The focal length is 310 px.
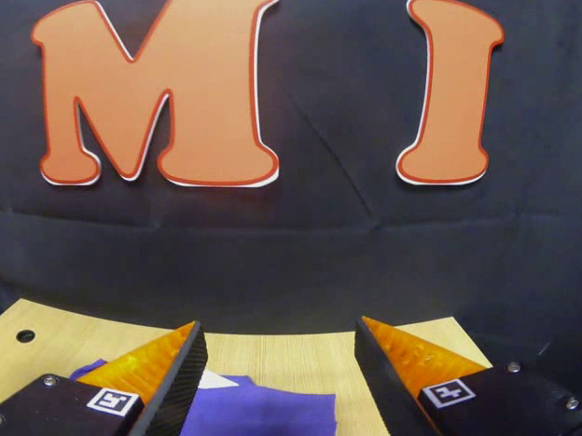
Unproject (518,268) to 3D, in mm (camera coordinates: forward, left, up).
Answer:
(512, -503, -137)

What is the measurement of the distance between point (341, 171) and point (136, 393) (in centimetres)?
34.0

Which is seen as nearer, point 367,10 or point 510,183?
point 367,10

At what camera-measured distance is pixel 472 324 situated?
0.618 meters

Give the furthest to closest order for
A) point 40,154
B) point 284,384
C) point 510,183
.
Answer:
point 284,384 > point 510,183 > point 40,154

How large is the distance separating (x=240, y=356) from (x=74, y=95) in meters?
0.561

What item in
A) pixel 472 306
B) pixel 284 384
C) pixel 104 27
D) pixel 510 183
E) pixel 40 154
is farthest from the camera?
pixel 472 306

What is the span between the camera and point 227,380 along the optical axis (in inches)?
16.97

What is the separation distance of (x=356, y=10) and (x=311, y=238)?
345mm

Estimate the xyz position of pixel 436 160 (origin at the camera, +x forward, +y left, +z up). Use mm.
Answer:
(365, -198, 84)

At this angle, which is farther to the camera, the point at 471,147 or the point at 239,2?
the point at 471,147

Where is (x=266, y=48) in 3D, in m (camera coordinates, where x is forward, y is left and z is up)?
(0.278, 0.024, 0.209)

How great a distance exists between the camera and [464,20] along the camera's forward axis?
0.262 metres

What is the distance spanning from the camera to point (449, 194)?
39.7 cm

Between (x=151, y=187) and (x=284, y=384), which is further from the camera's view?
(x=284, y=384)

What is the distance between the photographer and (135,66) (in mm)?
270

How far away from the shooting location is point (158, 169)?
1.129 feet

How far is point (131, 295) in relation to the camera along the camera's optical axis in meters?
0.482

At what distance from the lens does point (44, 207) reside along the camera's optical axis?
0.367m

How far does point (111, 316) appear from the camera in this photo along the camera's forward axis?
524 millimetres

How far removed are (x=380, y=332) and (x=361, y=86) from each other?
29.8 centimetres

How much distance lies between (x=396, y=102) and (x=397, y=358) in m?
0.322

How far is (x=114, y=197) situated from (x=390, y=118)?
1.260 ft
